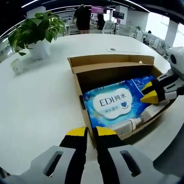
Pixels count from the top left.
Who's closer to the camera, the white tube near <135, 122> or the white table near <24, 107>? The white tube.
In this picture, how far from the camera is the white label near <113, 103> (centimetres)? About 19.9 cm.
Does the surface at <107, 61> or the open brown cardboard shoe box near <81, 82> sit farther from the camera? The surface at <107, 61>.
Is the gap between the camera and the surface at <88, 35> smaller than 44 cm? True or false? False.
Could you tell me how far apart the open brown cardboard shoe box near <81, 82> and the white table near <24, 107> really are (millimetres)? About 228 mm.
